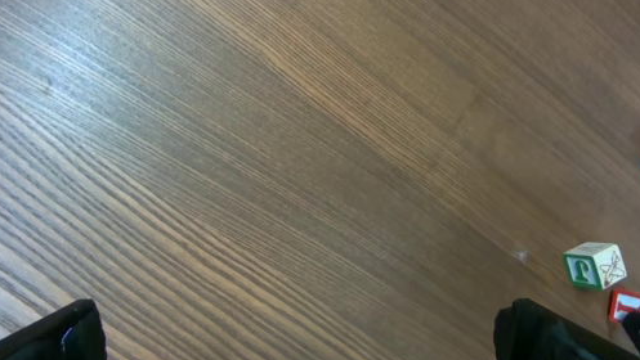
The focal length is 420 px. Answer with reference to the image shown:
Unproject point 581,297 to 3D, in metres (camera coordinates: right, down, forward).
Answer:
(0.234, 0.106, 0.381)

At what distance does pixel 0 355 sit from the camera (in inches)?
2.58

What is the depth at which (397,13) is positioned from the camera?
1.140 feet

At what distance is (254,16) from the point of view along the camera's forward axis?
1.010ft

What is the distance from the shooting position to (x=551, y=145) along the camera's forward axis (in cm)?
38.6

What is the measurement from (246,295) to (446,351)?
0.547 feet

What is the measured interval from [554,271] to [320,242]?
0.220 metres

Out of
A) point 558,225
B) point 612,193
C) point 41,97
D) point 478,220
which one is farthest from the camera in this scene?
point 612,193

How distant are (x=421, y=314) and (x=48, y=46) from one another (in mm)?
326

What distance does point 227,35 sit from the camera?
0.300 metres

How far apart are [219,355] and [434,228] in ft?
0.617

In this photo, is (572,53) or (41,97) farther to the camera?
(572,53)

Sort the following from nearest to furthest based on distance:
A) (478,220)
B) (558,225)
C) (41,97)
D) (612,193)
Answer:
(41,97)
(478,220)
(558,225)
(612,193)

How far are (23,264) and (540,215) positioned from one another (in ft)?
1.301

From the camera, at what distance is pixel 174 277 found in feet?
0.901

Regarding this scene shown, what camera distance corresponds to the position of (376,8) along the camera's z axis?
1.121 feet

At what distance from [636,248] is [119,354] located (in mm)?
457

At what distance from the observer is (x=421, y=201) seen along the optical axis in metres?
0.339

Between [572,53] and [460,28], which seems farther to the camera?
[572,53]

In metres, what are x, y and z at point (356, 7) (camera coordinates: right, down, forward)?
(0.029, -0.140, 0.336)

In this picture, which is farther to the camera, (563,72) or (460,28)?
(563,72)

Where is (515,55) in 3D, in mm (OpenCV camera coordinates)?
(178, -113, 383)

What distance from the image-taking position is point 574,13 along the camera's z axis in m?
0.411
